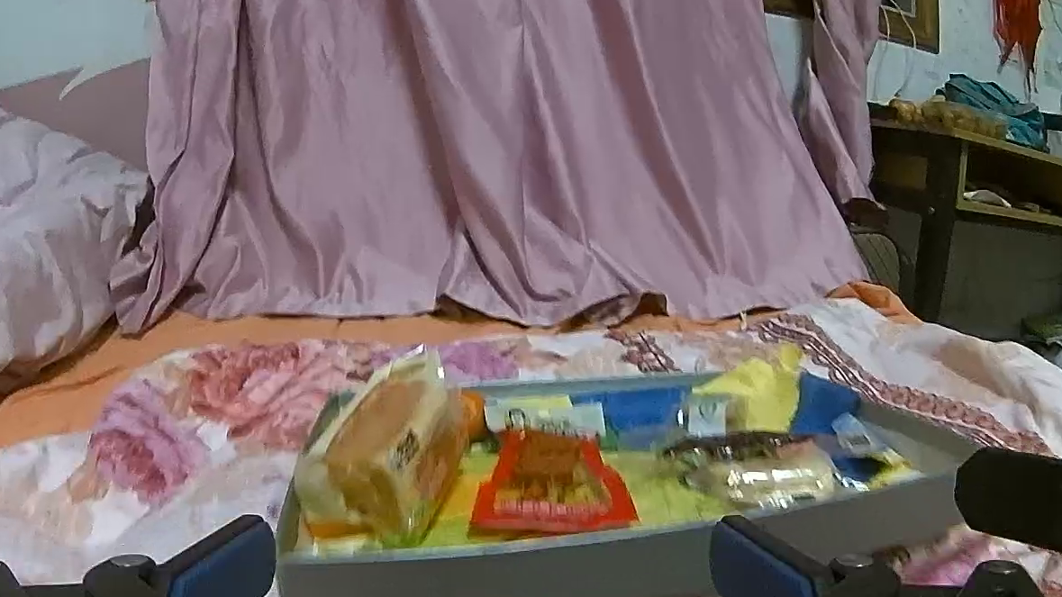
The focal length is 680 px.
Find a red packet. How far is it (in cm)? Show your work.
Position in the image: (550, 483)
Endpoints: (484, 483), (622, 483)
Size in the image = 622 − 484 = 138 px
Physical size ≈ 7.6 cm
Distance = focal length × physical size / size in the image = 680 × 7.6 / 138 = 37.4 cm
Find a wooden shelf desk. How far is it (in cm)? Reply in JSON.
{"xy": [1026, 190], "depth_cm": 117.2}
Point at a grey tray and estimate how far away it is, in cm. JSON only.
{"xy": [512, 582], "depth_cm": 24.3}
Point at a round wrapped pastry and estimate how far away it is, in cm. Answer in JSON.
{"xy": [760, 469], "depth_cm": 33.0}
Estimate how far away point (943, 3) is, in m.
1.260
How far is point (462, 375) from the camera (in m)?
0.554
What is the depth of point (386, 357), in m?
0.588
